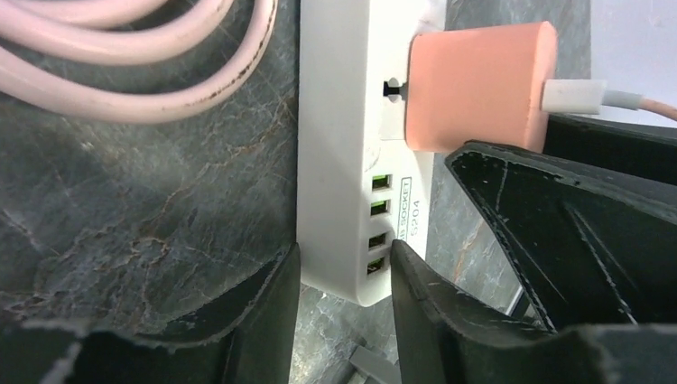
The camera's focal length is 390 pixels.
Q1. Checking: how far is the strip at column 347, row 117 from my camera right now?
A1. 13.1 centimetres

Q2. How far is the plug at column 478, row 85 from where the picture was taken?
A2. 12.1 centimetres

Q3. Please tell me the depth of the spot at column 39, row 70 as seen from the camera.
A3. 7.7 centimetres

Q4. What's the distance to the spot at column 236, row 290 from the camera position?
A4. 9.5 centimetres

